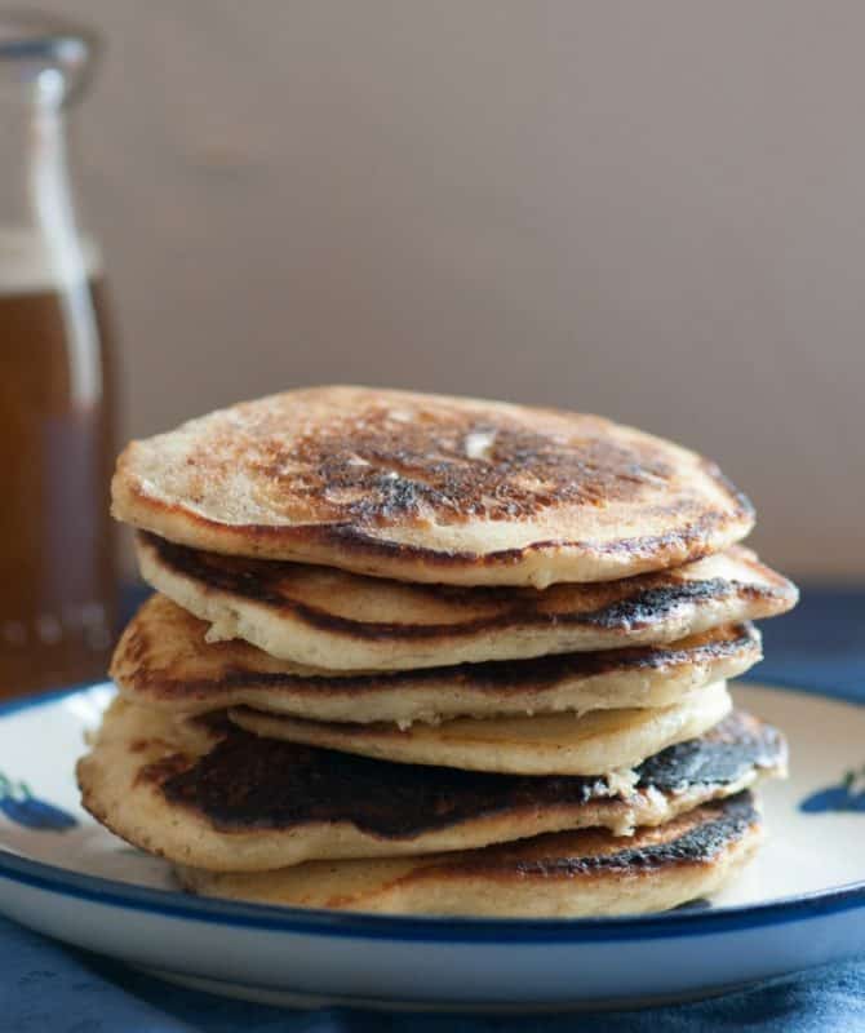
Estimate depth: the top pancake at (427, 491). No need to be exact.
47cm
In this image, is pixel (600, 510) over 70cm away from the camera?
Nope
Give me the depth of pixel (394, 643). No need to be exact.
44cm
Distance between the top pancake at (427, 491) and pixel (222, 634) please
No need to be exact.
4cm
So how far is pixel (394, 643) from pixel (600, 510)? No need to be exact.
5cm
